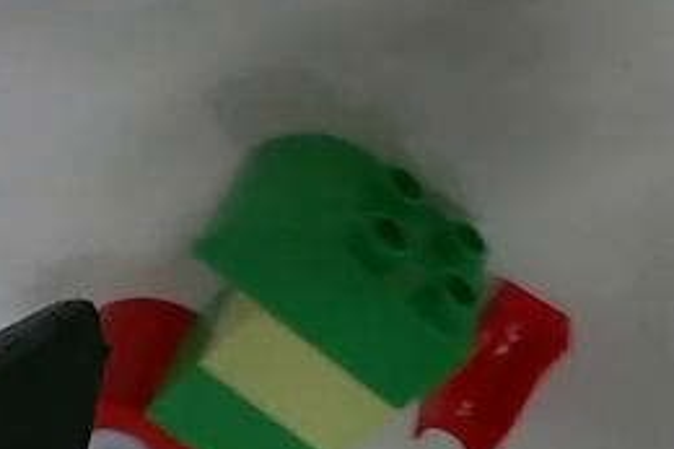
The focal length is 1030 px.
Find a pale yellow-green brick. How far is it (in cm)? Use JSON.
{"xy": [255, 351], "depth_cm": 17.9}
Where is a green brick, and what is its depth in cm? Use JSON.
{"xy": [213, 421], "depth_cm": 18.9}
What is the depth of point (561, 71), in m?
0.180
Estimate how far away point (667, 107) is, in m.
0.181
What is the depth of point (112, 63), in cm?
19.0
